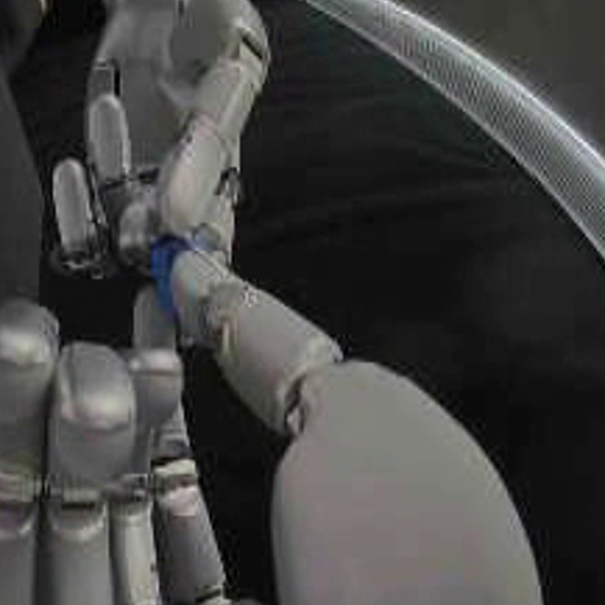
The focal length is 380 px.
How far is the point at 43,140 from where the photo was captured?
1.214m

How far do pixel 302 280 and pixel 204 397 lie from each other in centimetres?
36.5

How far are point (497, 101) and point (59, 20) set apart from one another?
243.3cm

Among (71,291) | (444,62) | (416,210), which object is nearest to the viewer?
(71,291)

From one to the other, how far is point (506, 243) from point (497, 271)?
0.460 ft

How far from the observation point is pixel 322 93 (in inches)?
62.88

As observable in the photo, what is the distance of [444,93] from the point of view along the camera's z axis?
5.919 ft

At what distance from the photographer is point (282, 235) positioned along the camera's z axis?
3.425 ft

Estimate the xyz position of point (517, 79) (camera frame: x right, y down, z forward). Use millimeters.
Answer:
(922, -775, 1429)

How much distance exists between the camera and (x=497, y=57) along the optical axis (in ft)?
4.833

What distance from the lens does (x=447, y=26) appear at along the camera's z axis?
164.9 centimetres

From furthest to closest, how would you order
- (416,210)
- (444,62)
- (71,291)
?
(444,62) → (416,210) → (71,291)

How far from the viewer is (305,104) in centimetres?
151.6

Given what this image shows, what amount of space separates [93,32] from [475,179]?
2.206 meters

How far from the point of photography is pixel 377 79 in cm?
177.4

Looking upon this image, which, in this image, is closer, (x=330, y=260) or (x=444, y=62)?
(x=330, y=260)

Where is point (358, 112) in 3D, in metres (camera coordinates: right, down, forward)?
(0.242, -0.628, 1.527)

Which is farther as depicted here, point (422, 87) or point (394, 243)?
point (422, 87)

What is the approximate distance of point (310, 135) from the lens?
137.6cm

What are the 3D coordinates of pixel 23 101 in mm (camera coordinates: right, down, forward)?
(-1267, -841, 1420)

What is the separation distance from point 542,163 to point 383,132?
2.262 ft

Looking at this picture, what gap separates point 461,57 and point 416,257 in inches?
43.48
